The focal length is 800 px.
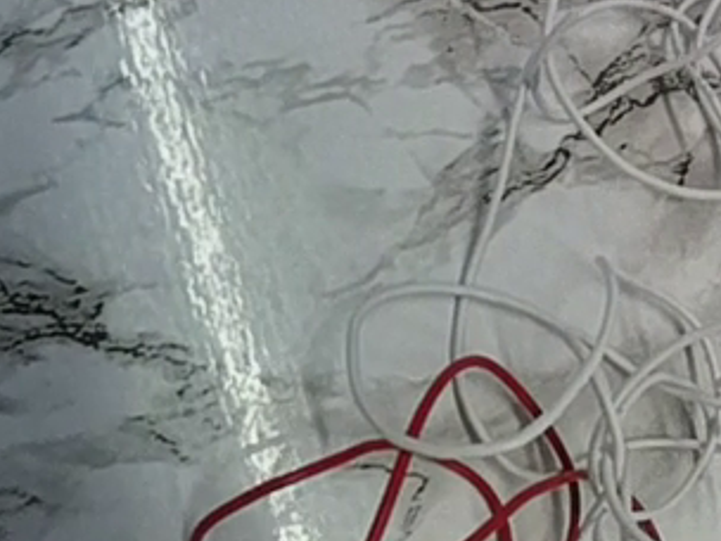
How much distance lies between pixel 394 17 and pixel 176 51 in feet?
0.13

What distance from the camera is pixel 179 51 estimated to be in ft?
0.43

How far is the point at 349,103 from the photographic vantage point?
0.14m

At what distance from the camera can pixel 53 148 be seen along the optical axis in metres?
0.12

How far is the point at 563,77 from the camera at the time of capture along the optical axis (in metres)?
0.15

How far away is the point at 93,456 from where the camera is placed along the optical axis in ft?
0.40

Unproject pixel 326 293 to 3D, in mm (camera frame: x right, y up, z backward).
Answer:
(-6, -4, -135)

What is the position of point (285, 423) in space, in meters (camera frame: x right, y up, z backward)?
(-0.012, -0.025, -0.131)

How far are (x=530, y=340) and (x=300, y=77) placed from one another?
0.06 meters

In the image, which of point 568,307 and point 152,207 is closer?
point 152,207

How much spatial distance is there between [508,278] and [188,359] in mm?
59

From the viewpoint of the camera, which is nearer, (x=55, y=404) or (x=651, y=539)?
(x=55, y=404)

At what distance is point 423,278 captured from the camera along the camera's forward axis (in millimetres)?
140

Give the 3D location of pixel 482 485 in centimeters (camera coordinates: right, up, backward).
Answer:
(2.3, -3.9, -14.1)

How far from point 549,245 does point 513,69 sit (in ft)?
0.11

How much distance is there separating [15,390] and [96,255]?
0.084 ft

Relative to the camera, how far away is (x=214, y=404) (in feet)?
0.42

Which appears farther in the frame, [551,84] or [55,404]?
[551,84]

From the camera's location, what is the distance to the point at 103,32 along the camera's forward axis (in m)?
0.13

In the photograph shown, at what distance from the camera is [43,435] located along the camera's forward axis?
4.69 inches

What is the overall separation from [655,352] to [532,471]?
1.40 inches
